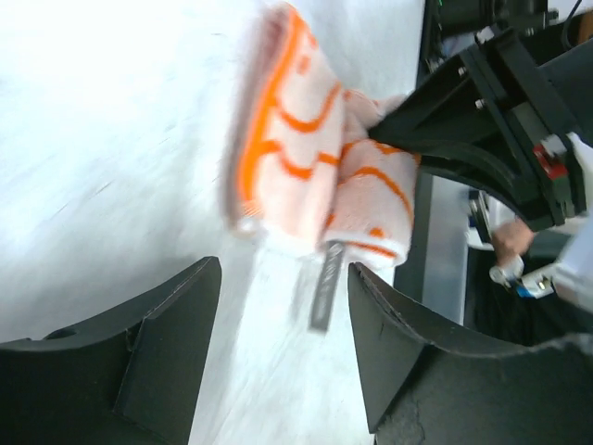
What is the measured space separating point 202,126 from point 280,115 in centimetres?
4.7

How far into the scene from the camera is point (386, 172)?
229 millimetres

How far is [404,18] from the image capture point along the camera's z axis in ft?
1.361

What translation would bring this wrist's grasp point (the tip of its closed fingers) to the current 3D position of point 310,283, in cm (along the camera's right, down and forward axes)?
(1.6, 2.0, 9.3)

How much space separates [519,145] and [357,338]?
0.128 meters

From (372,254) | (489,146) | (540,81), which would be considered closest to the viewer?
(540,81)

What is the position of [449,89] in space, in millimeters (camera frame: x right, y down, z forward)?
(97, -85, 225)

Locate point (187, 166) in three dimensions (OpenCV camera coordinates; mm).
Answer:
(-44, -25, 151)

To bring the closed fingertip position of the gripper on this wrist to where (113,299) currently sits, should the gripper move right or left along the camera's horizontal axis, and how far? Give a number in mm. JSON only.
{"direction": "left", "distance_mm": 57}

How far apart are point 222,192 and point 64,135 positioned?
0.229 ft

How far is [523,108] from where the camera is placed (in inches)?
7.25

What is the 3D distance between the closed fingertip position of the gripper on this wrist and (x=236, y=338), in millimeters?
54

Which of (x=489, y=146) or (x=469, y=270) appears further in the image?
(x=469, y=270)

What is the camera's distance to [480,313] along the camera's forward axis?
108.5cm

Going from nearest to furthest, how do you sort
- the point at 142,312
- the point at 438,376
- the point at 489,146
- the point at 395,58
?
the point at 438,376 → the point at 142,312 → the point at 489,146 → the point at 395,58

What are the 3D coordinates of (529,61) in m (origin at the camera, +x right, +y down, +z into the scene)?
(0.119, -0.084, 0.182)

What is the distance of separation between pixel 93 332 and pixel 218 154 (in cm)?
10.6

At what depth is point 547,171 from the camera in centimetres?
17.0

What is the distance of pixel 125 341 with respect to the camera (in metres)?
0.071

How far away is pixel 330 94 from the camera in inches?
9.02

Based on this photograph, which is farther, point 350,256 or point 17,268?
point 350,256

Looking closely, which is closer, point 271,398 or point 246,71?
point 246,71

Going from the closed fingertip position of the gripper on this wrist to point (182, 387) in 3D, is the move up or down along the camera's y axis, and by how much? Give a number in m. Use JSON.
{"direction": "down", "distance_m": 0.030}

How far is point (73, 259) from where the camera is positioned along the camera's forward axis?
0.371 ft

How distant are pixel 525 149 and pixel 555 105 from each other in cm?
2.3

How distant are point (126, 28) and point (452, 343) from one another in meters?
0.140

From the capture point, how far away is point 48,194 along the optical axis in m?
0.107
